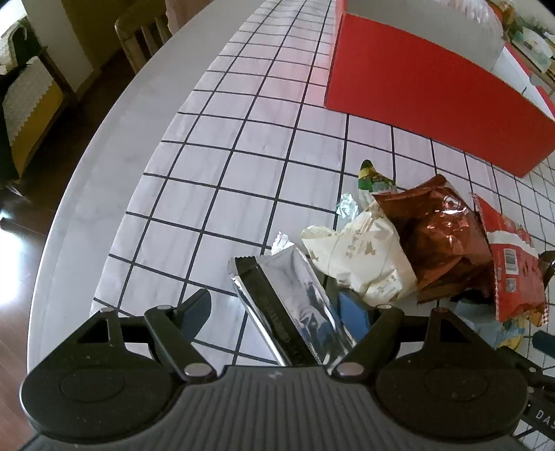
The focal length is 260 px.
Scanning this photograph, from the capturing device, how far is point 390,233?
14.5 centimetres

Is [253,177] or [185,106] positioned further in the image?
[185,106]

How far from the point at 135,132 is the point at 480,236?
1.020ft

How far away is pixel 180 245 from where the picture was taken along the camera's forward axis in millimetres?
183

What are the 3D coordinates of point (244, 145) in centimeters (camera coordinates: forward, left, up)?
(21.6, 2.6, 7.4)

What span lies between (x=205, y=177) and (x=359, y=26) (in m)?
0.17

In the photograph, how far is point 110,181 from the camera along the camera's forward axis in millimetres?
205

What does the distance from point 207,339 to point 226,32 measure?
0.40 metres

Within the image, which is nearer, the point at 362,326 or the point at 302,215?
the point at 362,326

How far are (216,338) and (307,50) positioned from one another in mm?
343

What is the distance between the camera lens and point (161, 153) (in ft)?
0.70

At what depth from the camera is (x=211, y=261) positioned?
7.05 inches

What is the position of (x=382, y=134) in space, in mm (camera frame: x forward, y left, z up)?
(225, -105, 94)

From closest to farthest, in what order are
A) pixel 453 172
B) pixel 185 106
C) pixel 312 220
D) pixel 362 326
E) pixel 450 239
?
pixel 362 326
pixel 450 239
pixel 312 220
pixel 453 172
pixel 185 106

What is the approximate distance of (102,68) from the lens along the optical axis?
150.0cm

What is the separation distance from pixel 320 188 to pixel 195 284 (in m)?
0.12

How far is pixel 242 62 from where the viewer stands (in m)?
0.27

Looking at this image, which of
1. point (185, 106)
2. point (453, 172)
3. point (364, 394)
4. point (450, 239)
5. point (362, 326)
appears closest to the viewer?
point (364, 394)

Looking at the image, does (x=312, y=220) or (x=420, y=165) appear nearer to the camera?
(x=312, y=220)

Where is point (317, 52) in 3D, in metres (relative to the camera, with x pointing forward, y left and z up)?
(0.278, -0.056, 0.234)

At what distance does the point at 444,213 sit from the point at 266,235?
0.12 m

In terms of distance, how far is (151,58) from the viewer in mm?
284

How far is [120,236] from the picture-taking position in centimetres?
18.5
